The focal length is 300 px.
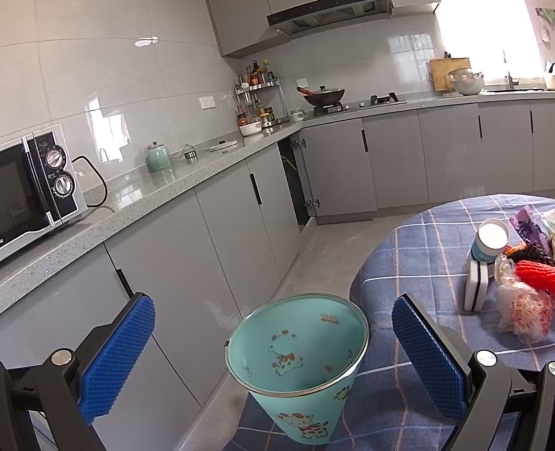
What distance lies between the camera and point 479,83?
1450 millimetres

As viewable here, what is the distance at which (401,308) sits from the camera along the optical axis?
4.09 inches

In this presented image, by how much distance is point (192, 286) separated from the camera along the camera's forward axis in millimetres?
910

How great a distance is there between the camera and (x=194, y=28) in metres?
1.808

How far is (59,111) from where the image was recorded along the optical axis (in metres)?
0.954

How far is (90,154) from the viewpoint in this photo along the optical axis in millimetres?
1134

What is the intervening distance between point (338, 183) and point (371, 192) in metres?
0.242

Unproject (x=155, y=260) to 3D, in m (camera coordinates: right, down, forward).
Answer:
(-0.340, 0.100, 0.773)

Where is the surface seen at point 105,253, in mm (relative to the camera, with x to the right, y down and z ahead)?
(-412, 71, 622)

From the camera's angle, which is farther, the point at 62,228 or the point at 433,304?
the point at 62,228

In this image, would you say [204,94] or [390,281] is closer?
[390,281]

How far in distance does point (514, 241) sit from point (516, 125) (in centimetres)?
164.0

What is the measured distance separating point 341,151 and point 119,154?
1.397 metres

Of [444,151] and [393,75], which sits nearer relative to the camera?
[444,151]

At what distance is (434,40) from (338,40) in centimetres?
82.2

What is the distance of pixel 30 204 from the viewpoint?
1.745 ft

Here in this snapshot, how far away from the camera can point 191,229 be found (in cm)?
92.9

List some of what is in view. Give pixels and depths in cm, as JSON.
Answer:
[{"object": "teal bin", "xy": [298, 359], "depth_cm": 56.0}]
